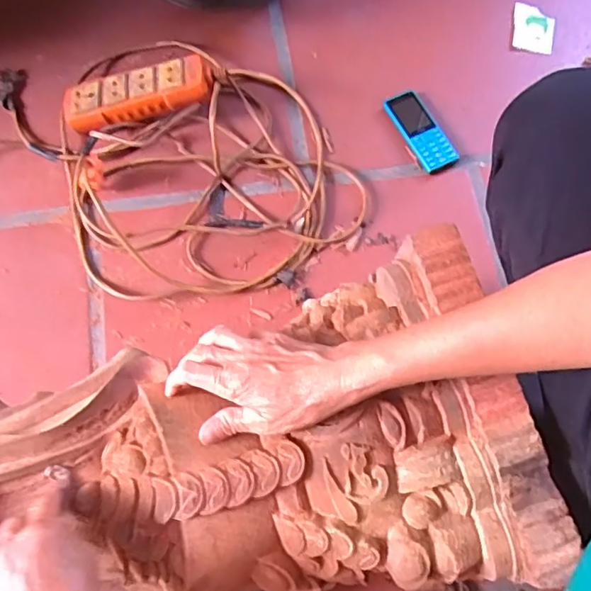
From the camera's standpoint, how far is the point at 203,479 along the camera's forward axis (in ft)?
1.376

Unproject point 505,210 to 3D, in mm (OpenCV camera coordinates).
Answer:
(155, -63, 405)

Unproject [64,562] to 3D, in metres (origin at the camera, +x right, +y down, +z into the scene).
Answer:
(-0.156, 0.180, 0.372)

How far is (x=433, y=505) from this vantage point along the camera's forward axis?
0.424 metres

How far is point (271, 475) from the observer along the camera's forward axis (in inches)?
16.77

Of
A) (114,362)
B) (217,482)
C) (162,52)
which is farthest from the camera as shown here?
(162,52)

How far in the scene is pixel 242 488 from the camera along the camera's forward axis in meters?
0.423

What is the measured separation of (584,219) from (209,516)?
341 millimetres

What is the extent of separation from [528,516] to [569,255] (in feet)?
0.640

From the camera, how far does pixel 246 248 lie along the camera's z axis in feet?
2.304

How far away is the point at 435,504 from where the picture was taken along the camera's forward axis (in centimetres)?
42.4

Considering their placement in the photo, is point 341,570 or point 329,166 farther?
point 329,166

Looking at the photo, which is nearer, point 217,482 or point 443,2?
point 217,482

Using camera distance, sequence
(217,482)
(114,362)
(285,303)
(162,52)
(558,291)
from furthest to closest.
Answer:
(162,52) > (285,303) > (114,362) > (217,482) > (558,291)

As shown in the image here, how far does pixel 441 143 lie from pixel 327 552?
545 millimetres

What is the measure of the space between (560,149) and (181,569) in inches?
16.01

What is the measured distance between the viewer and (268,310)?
678 millimetres

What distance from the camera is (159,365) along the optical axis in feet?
1.665

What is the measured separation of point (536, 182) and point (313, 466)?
0.868ft

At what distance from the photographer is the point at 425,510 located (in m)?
0.422

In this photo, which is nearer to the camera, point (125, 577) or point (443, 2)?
point (125, 577)

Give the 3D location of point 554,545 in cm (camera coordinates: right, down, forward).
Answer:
(18.9, 18.2, 40.1)

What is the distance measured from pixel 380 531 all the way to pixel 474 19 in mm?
758
